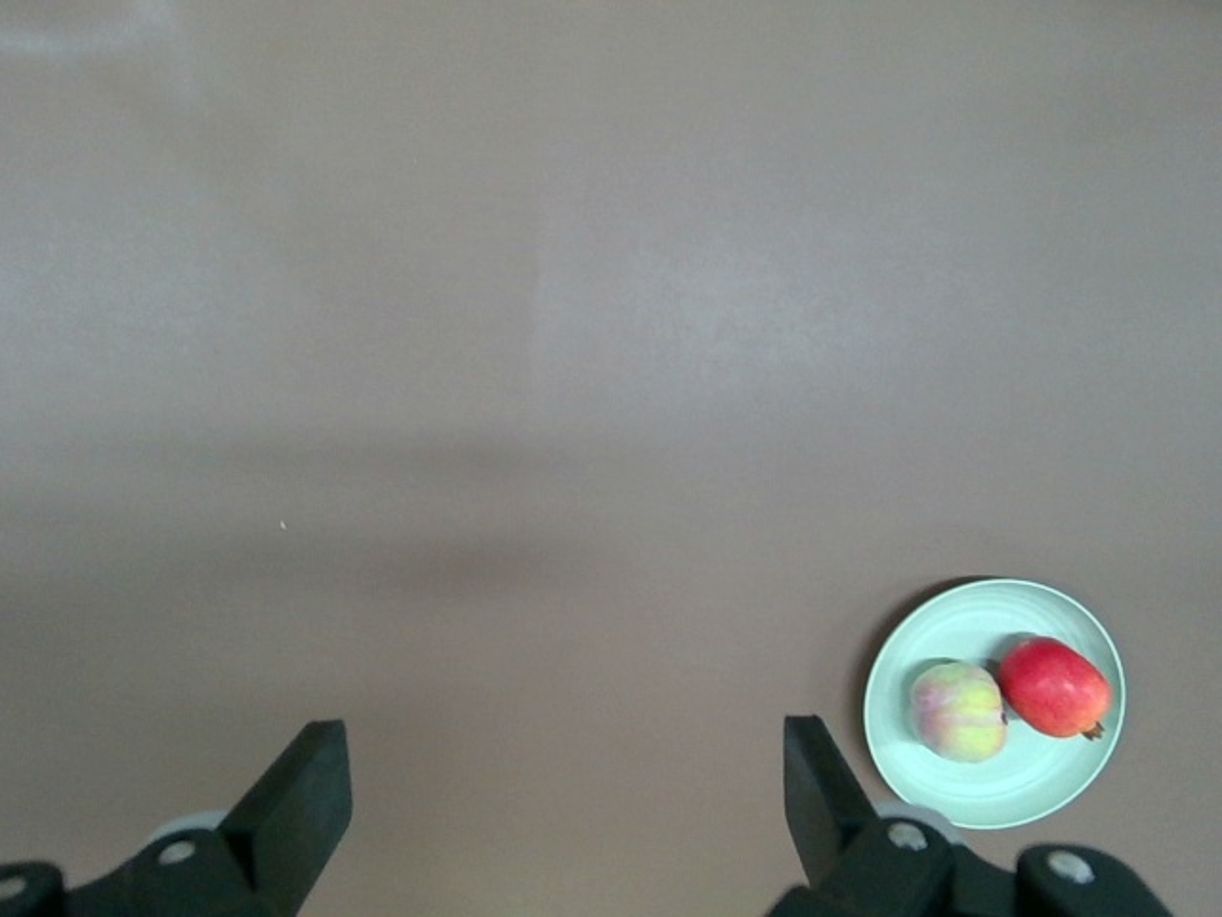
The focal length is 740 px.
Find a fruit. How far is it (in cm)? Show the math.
Pixel: (957, 698)
Edges: (958, 661), (958, 761)
Size in the image = 761 − 661 = 100 px
Physical size ≈ 7.9 cm
Depth = focal length × physical size / size in the image = 740 × 7.9 / 100 = 58.5 cm
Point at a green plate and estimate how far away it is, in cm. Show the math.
Pixel: (974, 621)
Edges: (943, 812), (1049, 589)
Size in the image = √((1049 − 943)² + (812 − 589)²) = 247 px
Physical size ≈ 21.6 cm
Depth = focal length × physical size / size in the image = 740 × 21.6 / 247 = 64.7 cm
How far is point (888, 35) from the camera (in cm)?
58.2
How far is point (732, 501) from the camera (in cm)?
62.8
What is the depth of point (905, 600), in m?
0.642
